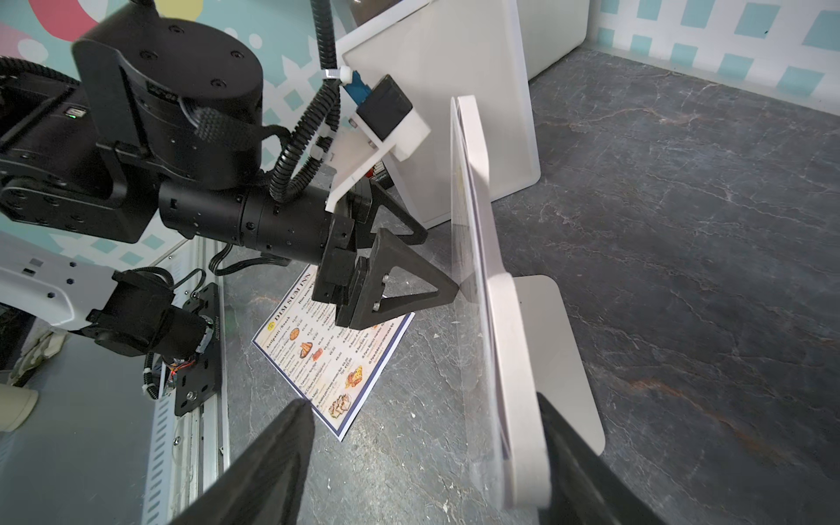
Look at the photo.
Tell me which way, left or right, the TCP should go for the menus. Answer: I'm going with left.
How far does the menus lie from the point of view of this shot? Round it. Answer: Looks like 36 centimetres.
